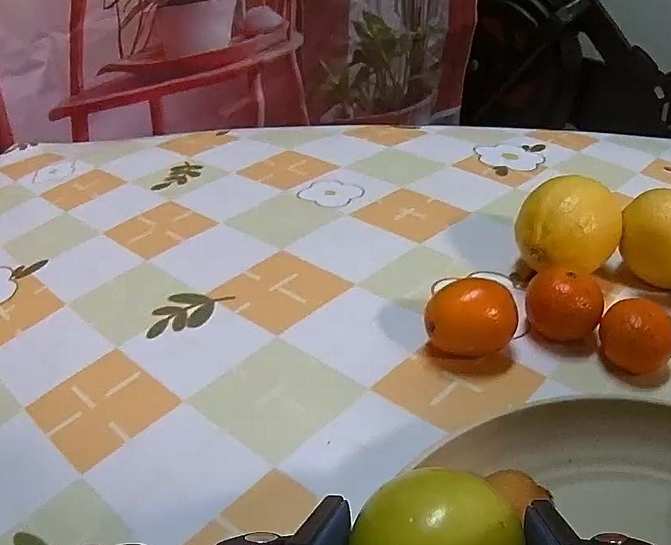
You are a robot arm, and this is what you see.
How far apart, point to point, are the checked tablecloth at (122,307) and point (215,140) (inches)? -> In the real scene, the checked tablecloth at (122,307) and point (215,140) are separated by 9.4 inches, point to point.
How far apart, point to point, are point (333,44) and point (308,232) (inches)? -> In the real scene, point (333,44) and point (308,232) are separated by 32.0 inches, point to point.
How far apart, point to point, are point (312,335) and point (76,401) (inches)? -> In the real scene, point (312,335) and point (76,401) are separated by 4.5 inches, point to point.
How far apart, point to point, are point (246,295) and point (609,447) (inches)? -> In the real scene, point (246,295) and point (609,447) are separated by 7.6 inches, point to point.
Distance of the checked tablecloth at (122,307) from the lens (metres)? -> Looking through the camera, the checked tablecloth at (122,307) is about 0.308 metres away.
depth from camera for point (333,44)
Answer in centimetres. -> Point (333,44) sits 107.1 centimetres from the camera.
